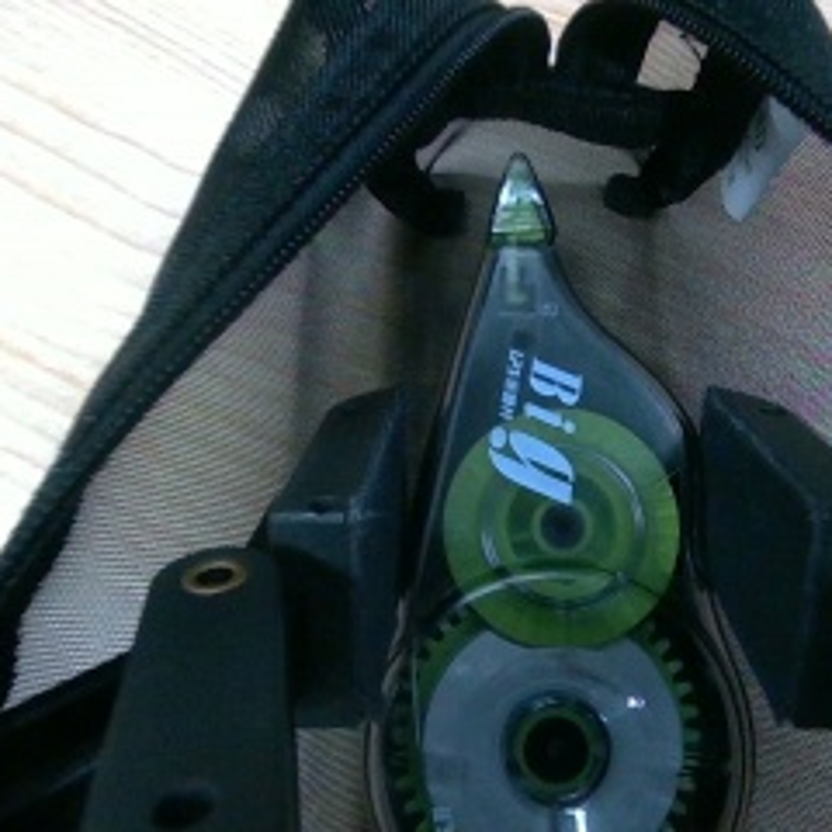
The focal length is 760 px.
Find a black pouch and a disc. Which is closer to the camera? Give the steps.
Black pouch: pixel (792, 286), depth: about 15.1 cm
Disc: pixel (563, 535), depth: about 8.8 cm
Depths: 8.8 < 15.1
Closer: disc
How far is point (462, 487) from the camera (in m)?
0.090
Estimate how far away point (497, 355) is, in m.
0.093
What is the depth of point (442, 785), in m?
0.083
